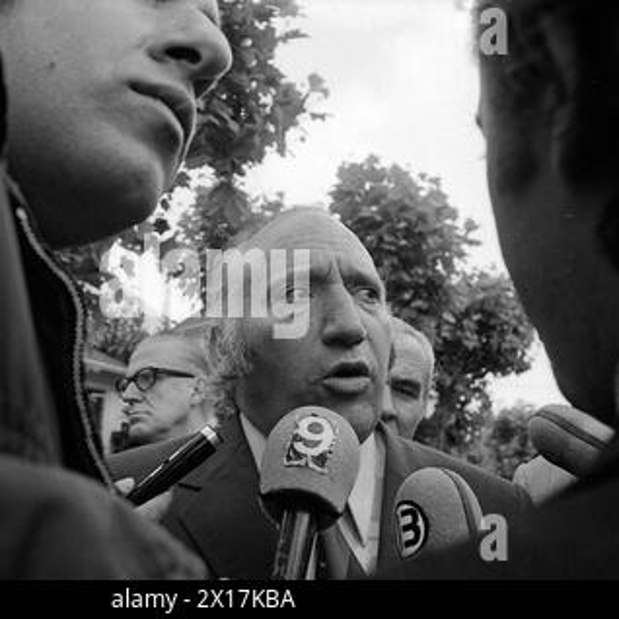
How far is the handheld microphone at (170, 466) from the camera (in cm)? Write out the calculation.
Edges: (131, 503), (219, 430)
Actual size across the line of sight: about 8.9 cm
Size in pixels = sqrt((219 - 131)^2 + (503 - 430)^2) = 114 px
Focal length: about 970 px
Depth = focal length * actual size / size in pixels = 970 * 8.9 / 114 = 75.7 cm
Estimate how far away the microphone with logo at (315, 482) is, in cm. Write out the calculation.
Edges: (326, 408), (277, 579)
Actual size across the line of sight: about 12.5 cm
Size in pixels = sqrt((326 - 277)^2 + (579 - 408)^2) = 178 px
Depth = focal length * actual size / size in pixels = 970 * 12.5 / 178 = 68.1 cm
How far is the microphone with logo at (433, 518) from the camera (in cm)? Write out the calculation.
Edges: (437, 467), (437, 550)
Actual size across the line of sight: about 5.3 cm
Size in pixels = 550 - 467 = 83 px
Depth = focal length * actual size / size in pixels = 970 * 5.3 / 83 = 61.9 cm
